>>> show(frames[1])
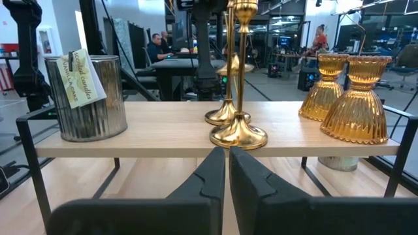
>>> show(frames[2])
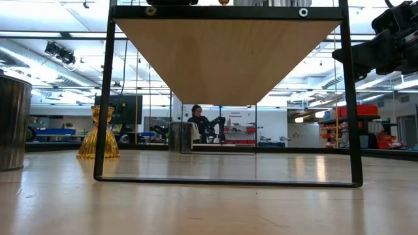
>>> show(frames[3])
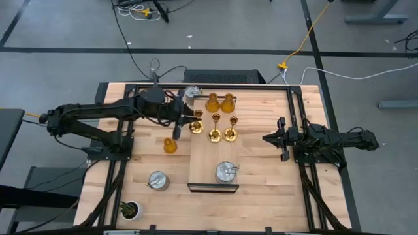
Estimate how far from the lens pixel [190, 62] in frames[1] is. Approx. 1.278 m.
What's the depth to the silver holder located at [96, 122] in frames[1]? Approx. 0.233 m.
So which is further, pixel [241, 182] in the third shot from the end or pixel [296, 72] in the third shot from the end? Pixel [296, 72] in the third shot from the end.
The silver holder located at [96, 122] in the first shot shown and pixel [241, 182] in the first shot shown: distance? Approx. 0.203 m.
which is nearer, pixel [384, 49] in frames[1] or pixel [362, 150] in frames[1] Pixel [362, 150] in frames[1].
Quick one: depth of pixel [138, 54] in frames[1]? Approx. 4.527 m.
